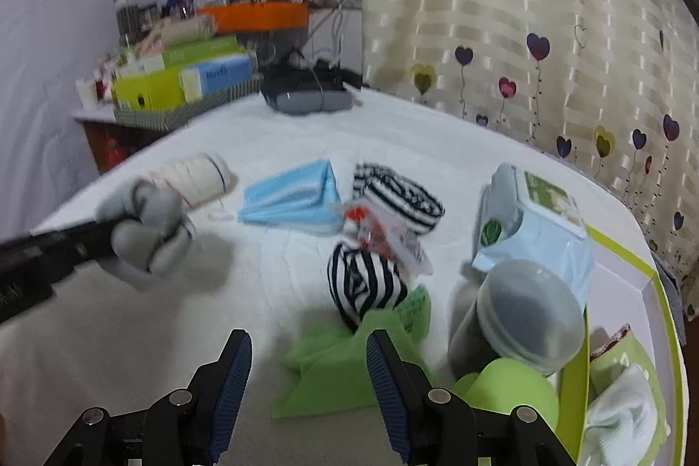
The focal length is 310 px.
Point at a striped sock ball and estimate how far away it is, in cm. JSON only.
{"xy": [366, 286], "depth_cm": 17.6}
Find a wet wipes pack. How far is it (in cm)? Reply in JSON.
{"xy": [537, 225], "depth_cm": 15.9}
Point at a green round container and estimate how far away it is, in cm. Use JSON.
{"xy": [507, 392], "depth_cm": 9.6}
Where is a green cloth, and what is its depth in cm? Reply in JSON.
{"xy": [333, 369], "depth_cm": 14.6}
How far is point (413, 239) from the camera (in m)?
0.184
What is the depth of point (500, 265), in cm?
14.5
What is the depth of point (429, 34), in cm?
48.1
